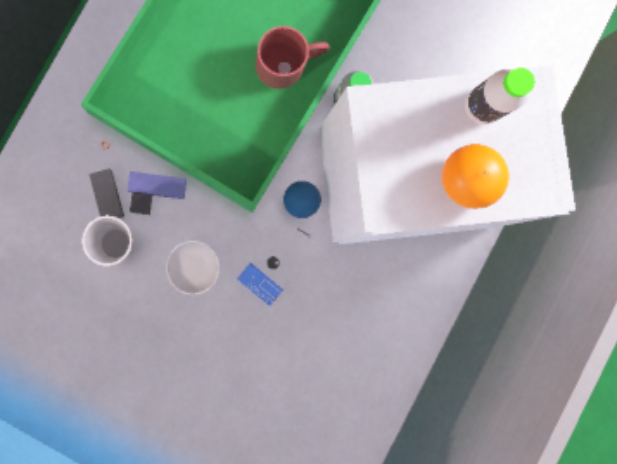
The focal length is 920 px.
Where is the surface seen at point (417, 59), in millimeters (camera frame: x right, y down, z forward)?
(169, -269, 1447)

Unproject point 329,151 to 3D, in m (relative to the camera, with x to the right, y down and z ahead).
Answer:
(0.030, -0.117, 1.342)

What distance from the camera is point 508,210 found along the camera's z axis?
3.699 ft

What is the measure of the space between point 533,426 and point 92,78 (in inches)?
31.64

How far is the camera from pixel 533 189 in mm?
1132

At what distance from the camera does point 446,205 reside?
3.677 feet

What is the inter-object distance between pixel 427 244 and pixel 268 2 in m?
0.45

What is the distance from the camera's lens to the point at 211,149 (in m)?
1.41

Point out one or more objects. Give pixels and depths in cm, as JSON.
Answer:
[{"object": "block", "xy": [106, 194], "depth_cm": 135.2}, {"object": "mug", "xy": [284, 51], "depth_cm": 142.0}, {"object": "ball", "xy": [301, 199], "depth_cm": 136.1}]

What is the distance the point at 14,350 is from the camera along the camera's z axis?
1.36m

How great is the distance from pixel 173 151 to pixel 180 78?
115mm

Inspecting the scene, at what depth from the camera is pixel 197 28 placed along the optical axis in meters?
1.41

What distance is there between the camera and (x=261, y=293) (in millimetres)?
1378

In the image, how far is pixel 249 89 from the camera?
141.6 cm
